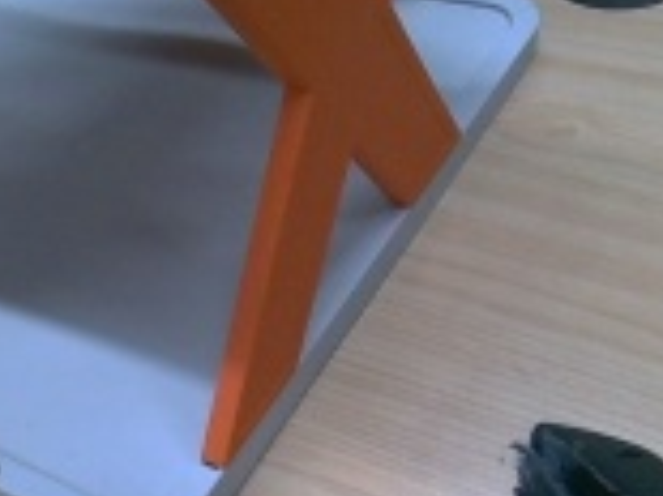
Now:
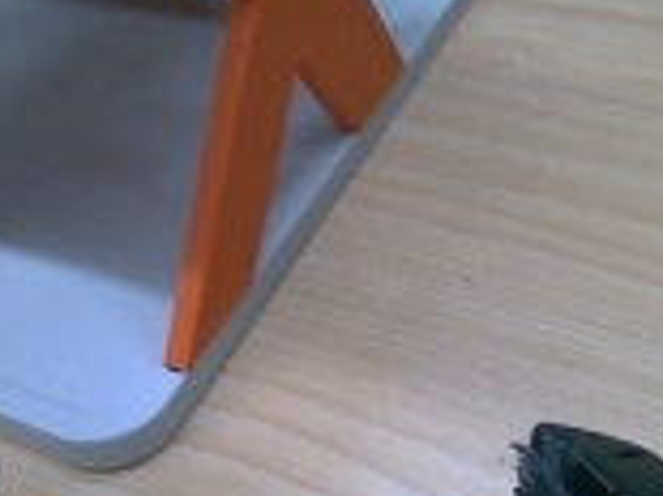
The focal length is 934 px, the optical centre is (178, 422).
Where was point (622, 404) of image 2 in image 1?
out of view
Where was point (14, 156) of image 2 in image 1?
[52, 217]
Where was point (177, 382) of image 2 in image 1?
[214, 479]
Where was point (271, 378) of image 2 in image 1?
[312, 472]
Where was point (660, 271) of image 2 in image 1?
out of view
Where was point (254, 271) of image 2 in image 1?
[298, 359]
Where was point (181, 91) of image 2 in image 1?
[226, 154]
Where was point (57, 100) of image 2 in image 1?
[98, 158]
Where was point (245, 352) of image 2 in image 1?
[286, 442]
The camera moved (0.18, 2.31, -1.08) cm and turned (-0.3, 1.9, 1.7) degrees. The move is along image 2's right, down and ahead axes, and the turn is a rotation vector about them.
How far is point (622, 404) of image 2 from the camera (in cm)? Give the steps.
Match in image 1: out of view, so can't triangulate
Estimated depth ≈ 23.2 cm
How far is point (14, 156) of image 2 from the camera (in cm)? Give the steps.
Match in image 1: (52, 217)
Lens distortion: small
Corrected for the turn = (52, 217) rotated by (0.3, -1.9, -1.7) degrees = (14, 215)
Disparity in y = 215 - 156 = 59 px
Pixels from centre = 215 - 422 = -207 px
Depth = (focal length × move down - pixels from centre × move ahead) / disparity = (934 × 2.31 - (-207) × (-1.08)) / 59 = (2157.54 - 223.56) / 59 = 1933.98 / 59 = 32.8 cm
